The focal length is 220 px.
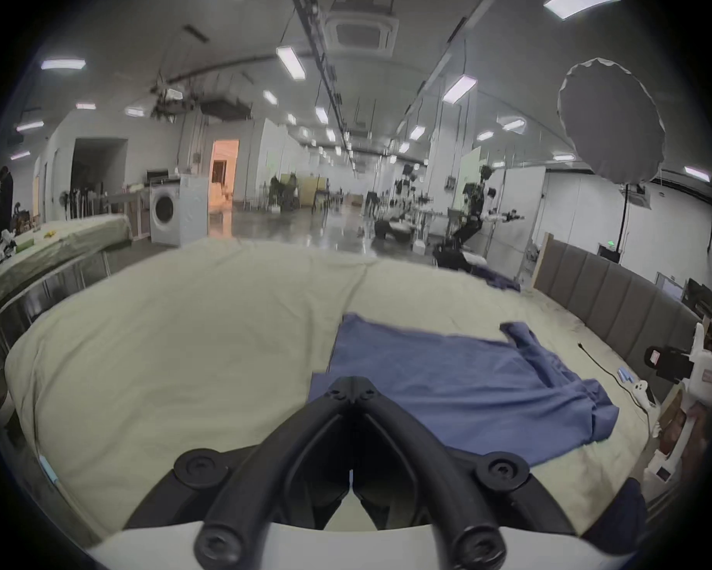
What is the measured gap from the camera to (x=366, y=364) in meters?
0.352

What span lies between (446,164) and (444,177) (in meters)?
0.392

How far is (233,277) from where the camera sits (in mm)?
575

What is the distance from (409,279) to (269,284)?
19.93 inches

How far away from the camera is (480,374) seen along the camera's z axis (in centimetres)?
35.8

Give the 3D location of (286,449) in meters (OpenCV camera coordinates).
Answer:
(-0.024, 0.057, 0.060)

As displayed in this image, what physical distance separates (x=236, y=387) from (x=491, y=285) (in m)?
1.128

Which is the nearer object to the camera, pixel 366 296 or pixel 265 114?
pixel 366 296

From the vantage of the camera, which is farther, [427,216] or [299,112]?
[299,112]

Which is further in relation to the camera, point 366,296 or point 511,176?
point 511,176

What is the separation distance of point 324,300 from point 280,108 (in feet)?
28.011

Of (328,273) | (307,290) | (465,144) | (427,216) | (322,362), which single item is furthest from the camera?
(465,144)

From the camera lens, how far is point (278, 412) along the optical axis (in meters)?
0.238

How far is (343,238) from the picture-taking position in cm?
385.9

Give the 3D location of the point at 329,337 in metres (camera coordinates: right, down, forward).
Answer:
(-0.050, 0.100, 0.409)

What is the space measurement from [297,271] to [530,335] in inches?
29.38

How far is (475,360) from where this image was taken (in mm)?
400

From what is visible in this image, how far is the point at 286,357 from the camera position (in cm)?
33.7

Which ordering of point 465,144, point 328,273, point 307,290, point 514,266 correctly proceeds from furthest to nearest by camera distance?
point 465,144, point 514,266, point 328,273, point 307,290

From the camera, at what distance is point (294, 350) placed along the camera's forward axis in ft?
1.163

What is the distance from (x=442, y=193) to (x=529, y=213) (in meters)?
3.881

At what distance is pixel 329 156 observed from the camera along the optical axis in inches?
273.68

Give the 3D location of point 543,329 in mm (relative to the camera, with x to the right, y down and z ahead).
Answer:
(670, 159, 584)
